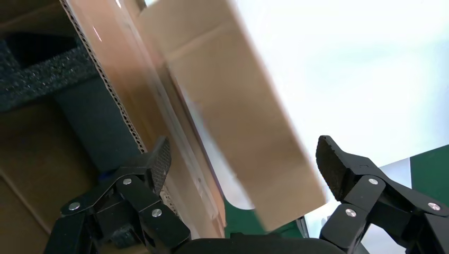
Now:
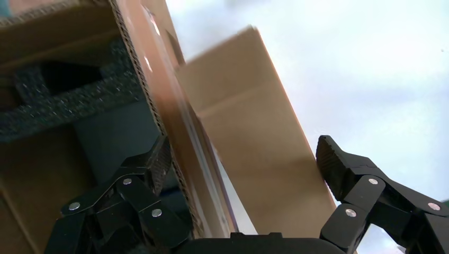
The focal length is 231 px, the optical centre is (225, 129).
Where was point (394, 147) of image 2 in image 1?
[371, 105]
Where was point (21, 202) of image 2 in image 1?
[15, 172]
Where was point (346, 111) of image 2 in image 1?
[322, 71]
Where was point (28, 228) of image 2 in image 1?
[25, 195]
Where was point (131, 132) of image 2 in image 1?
[112, 101]
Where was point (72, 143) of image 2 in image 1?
[57, 115]
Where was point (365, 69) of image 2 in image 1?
[342, 26]
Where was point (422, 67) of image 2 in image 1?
[401, 21]
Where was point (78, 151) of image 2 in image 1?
[64, 122]
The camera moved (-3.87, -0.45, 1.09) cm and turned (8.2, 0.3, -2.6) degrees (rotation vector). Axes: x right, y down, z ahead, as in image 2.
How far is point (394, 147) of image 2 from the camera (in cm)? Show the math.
Same point in image 1: (371, 105)
Lens distortion: small
Corrected for the turn = (371, 105) rotated by (-8.2, -0.3, 2.6) degrees = (369, 145)
Disparity in x = 369 − 394 = -25 px
Pixels from centre = 369 − 225 = 144 px
Depth = (focal length × move right − pixels from centre × move ahead) ÷ disparity = (231 × (-3.87) − 144 × 1.09) ÷ (-25) = (-893.97 − 156.96) ÷ (-25) = -1050.93 ÷ (-25) = 42.0 cm
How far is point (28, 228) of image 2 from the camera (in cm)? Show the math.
Same point in image 1: (25, 195)
Lens distortion: small
Corrected for the turn = (25, 195) rotated by (-8.2, -0.3, 2.6) degrees = (9, 223)
Disparity in x = 9 − 28 = -19 px
Pixels from centre = 9 − 225 = -216 px
Depth = (focal length × move right − pixels from centre × move ahead) ÷ disparity = (231 × (-3.87) − (-216) × 1.09) ÷ (-19) = (-893.97 − (-235.44)) ÷ (-19) = -658.53 ÷ (-19) = 34.7 cm
